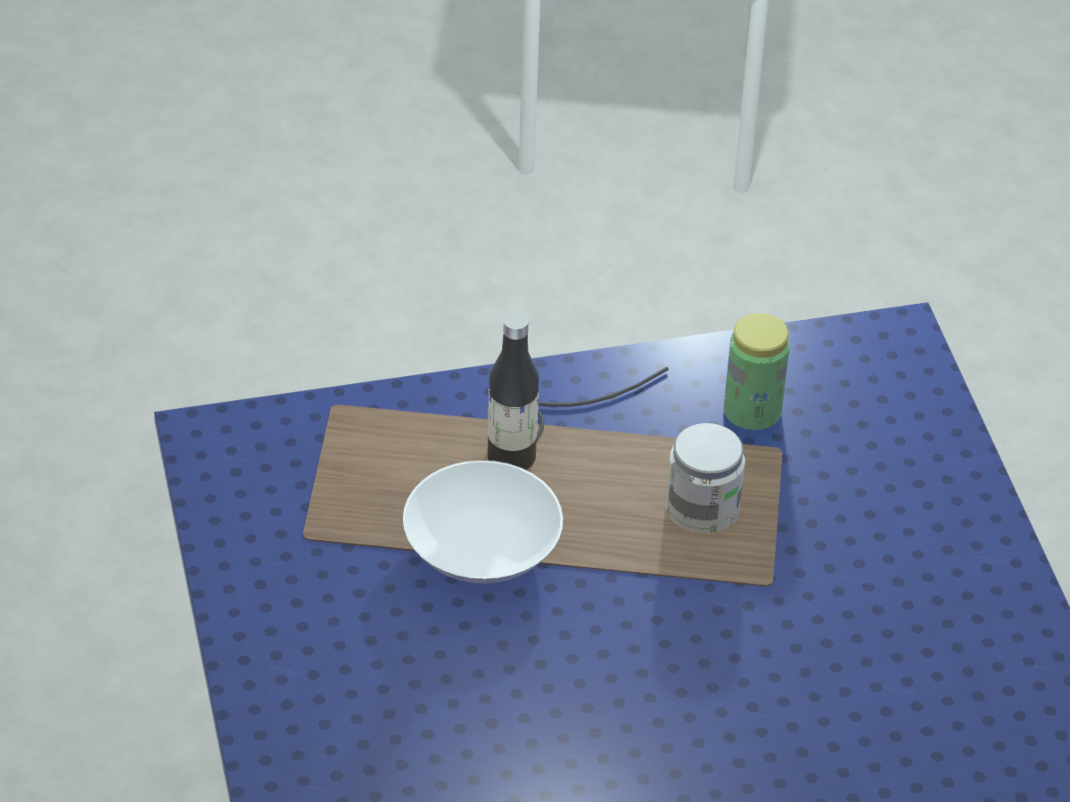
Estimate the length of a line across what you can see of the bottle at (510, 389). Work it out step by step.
Physical size ≈ 5.9 cm
Opposite edges: (488, 389), (537, 391)
Size in the image = √((537 − 488)² + (391 − 389)²) = 49 px
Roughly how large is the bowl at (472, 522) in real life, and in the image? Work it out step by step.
Physical size ≈ 18.8 cm
Opposite edges: (403, 522), (562, 522)
Size in the image = 562 − 403 = 159 px
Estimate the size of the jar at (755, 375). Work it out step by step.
Physical size ≈ 15.1 cm
Opposite edges: (749, 429), (763, 314)
Size in the image = √((763 − 749)² + (429 − 314)²) = 116 px
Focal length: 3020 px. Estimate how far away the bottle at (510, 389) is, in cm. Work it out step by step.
Depth = focal length × physical size / size in the image = 3020 × 5.9 / 49 = 363.6 cm
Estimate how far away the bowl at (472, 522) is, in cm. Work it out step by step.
Depth = focal length × physical size / size in the image = 3020 × 18.8 / 159 = 357.1 cm
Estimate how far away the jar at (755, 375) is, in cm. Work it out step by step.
Depth = focal length × physical size / size in the image = 3020 × 15.1 / 116 = 393.1 cm
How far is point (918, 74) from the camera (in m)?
5.545
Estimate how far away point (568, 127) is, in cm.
541.1
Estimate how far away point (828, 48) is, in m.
5.591
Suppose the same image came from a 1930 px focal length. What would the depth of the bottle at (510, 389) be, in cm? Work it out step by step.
Depth = focal length × physical size / size in the image = 1930 × 5.9 / 49 = 232.4 cm
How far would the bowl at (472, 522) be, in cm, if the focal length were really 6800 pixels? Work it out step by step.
Depth = focal length × physical size / size in the image = 6800 × 18.8 / 159 = 804.0 cm
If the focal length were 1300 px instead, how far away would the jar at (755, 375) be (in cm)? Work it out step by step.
Depth = focal length × physical size / size in the image = 1300 × 15.1 / 116 = 169.2 cm
